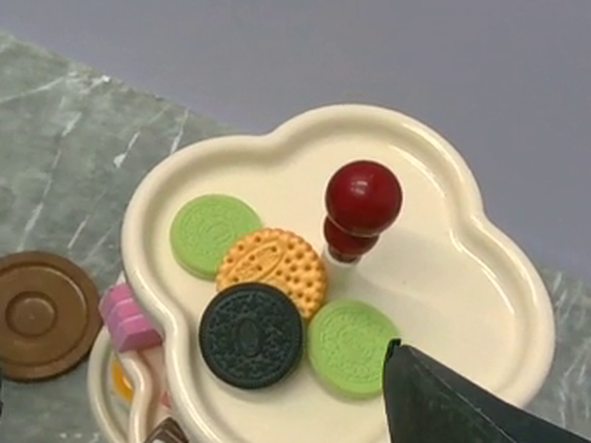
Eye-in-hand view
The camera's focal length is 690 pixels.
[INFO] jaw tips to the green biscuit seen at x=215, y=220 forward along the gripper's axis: 152 millimeters
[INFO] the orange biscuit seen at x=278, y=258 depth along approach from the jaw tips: 118 millimeters
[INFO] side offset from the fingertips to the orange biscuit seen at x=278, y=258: right: 32 millimeters
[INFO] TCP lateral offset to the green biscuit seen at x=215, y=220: right: 4 millimeters
